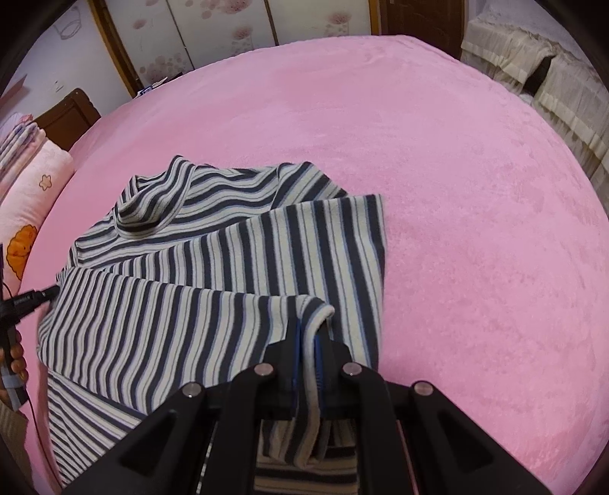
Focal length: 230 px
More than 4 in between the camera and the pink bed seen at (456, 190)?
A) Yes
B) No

A

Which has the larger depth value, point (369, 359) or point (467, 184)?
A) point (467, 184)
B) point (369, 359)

A

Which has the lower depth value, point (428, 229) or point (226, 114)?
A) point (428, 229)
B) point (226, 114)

A

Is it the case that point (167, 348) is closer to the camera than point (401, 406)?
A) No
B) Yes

A

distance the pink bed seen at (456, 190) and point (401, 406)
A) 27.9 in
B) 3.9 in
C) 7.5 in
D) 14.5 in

C

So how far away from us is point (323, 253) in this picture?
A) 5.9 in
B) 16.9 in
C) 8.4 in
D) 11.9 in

A

